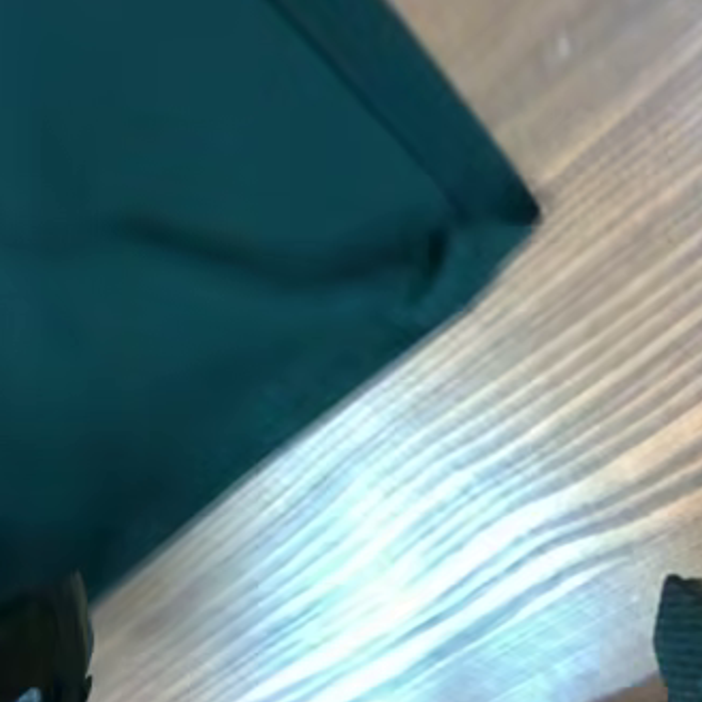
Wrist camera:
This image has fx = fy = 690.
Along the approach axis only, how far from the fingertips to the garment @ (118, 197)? 200 millimeters
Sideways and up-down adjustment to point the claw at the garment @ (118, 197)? 108 millimeters to the left, 14 millimeters up
